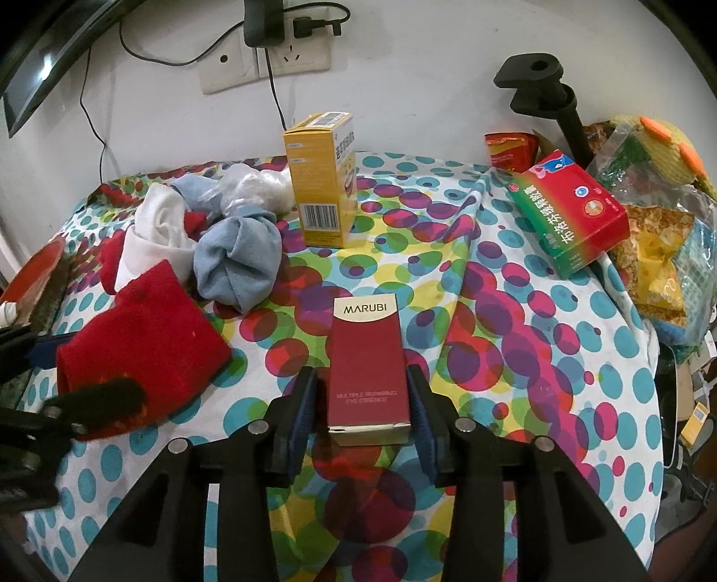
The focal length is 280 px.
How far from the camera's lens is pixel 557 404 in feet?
0.36

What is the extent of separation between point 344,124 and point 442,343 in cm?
14.0

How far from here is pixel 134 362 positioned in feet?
0.31

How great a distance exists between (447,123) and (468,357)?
0.924ft

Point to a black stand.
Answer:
(542,85)

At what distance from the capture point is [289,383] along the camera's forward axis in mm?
130

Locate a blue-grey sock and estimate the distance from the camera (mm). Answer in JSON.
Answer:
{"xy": [238, 260], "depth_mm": 133}

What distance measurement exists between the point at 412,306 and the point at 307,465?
9.8cm

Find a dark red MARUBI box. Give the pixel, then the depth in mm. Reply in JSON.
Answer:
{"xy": [368, 363], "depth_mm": 102}

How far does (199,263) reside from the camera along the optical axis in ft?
0.44

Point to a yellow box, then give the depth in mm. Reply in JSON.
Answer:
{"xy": [323, 179], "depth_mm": 152}

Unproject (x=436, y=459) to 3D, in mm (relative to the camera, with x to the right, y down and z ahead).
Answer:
(23, 45, 69)

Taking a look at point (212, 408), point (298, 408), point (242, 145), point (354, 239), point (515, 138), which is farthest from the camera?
point (242, 145)

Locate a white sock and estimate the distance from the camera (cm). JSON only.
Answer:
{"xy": [157, 233], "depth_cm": 12.6}

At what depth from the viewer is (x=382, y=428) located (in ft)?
0.28

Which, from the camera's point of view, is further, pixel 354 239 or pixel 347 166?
pixel 354 239

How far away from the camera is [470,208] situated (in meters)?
0.18

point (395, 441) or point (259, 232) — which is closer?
point (395, 441)

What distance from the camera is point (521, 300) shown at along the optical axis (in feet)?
0.51

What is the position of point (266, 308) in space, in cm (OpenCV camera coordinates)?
(-5.5, 0.3, 16.2)

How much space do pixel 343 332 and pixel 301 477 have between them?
6.7cm

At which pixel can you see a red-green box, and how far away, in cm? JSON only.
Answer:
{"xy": [569, 211], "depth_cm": 15.3}

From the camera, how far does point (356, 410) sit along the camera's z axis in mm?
89
